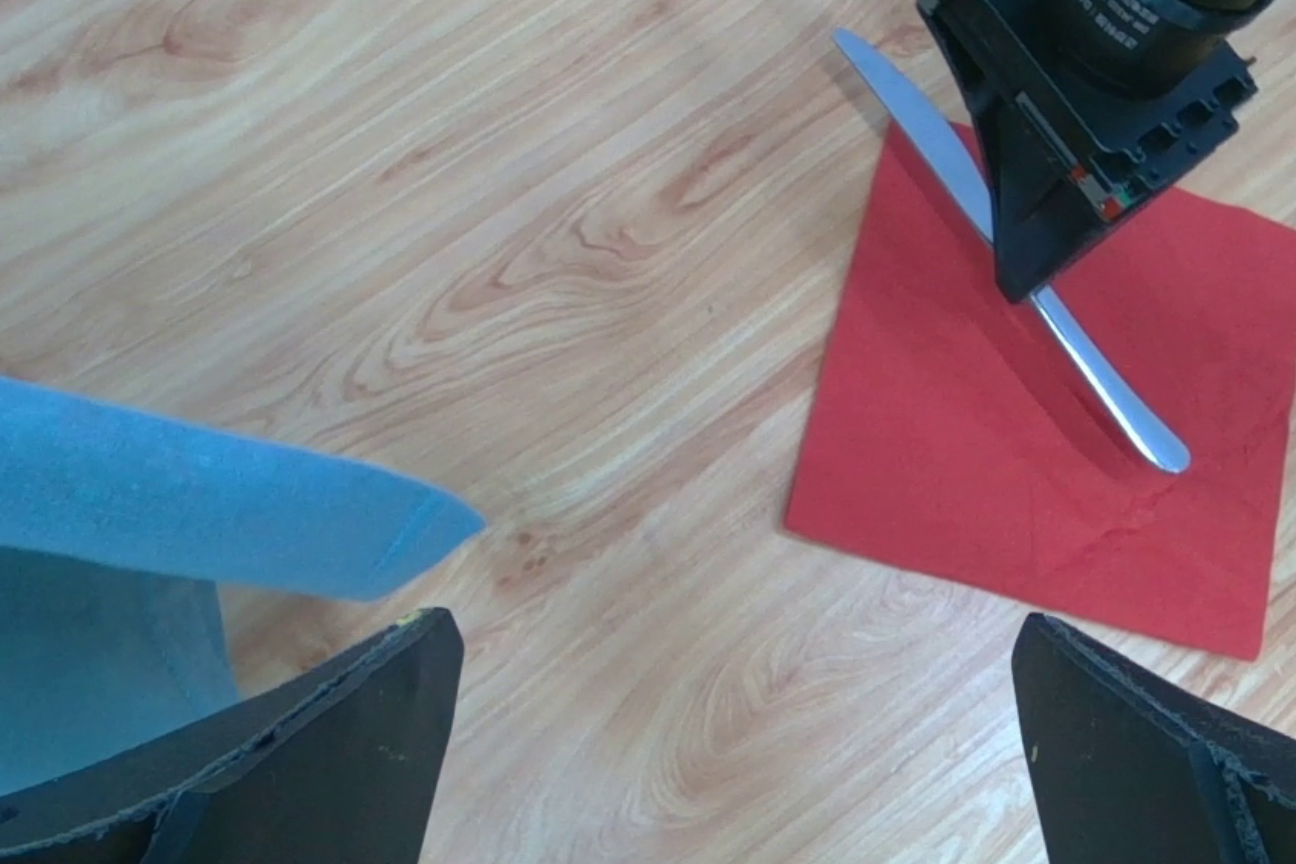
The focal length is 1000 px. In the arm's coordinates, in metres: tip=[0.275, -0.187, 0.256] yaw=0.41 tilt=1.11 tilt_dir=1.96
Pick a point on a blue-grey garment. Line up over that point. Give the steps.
Blue-grey garment: pixel (2, 526)
Spot straight below the gripper: (710, 703)
Gap right in the image ≈ -0.108 m
Gap up in the image ≈ 0.014 m
Image right, in the arm's axes = (cos(yaw), sin(yaw)) = (cos(0.41), sin(0.41)) = (0.917, 0.399)
Image up, in the arm's axes = (-sin(yaw), cos(yaw)) = (-0.399, 0.917)
Move = gap right × image right + gap up × image up = -0.108 × (0.917, 0.399) + 0.014 × (-0.399, 0.917) = (-0.105, -0.030) m
Target = tip + move = (0.275, -0.187) + (-0.105, -0.030) = (0.170, -0.217) m
Distance to move = √((-0.105)² + (-0.030)²) = 0.109 m
Lined up before the move (within 0.02 m)? 0.109 ≥ 0.02, so no
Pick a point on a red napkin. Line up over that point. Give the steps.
Red napkin: pixel (975, 480)
Spot straight below the gripper: (710, 703)
Gap right in the image ≈ 0.109 m
Gap up in the image ≈ 0.092 m
Image right, in the arm's axes = (cos(yaw), sin(yaw)) = (cos(0.41), sin(0.41)) = (0.917, 0.399)
Image up, in the arm's axes = (-sin(yaw), cos(yaw)) = (-0.399, 0.917)
Move = gap right × image right + gap up × image up = 0.109 × (0.917, 0.399) + 0.092 × (-0.399, 0.917) = (0.063, 0.128) m
Target = tip + move = (0.275, -0.187) + (0.063, 0.128) = (0.338, -0.059) m
Distance to move = √(0.063² + 0.128²) = 0.143 m
Lined up before the move (within 0.02 m)? 0.143 ≥ 0.02, so no
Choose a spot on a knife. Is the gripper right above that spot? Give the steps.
Knife: pixel (934, 136)
Spot straight below the gripper: (710, 703)
Gap right in the image ≈ 0.094 m
Gap up in the image ≈ 0.245 m
Image right, in the arm's axes = (cos(yaw), sin(yaw)) = (cos(0.41), sin(0.41)) = (0.917, 0.399)
Image up, in the arm's axes = (-sin(yaw), cos(yaw)) = (-0.399, 0.917)
Move = gap right × image right + gap up × image up = 0.094 × (0.917, 0.399) + 0.245 × (-0.399, 0.917) = (-0.012, 0.262) m
Target = tip + move = (0.275, -0.187) + (-0.012, 0.262) = (0.263, 0.075) m
Distance to move = √((-0.012)² + 0.262²) = 0.262 m
Lined up (within 0.02 m)? 0.262 ≥ 0.02, so no
